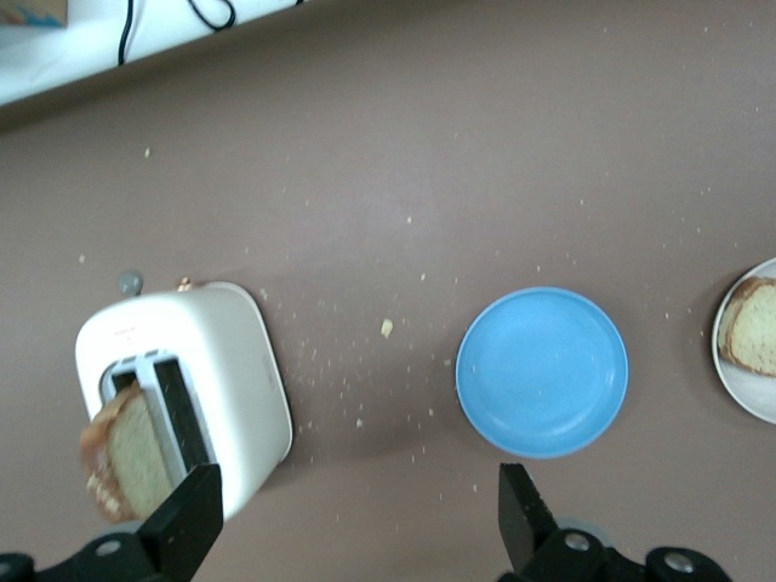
Q1. Which side of centre, right or left, is the only one the toaster is present in?
A1. Left

Q2. In the camera image, with column numbers increasing leftward, does the toaster have a larger or smaller column number than the gripper?
A2. Larger

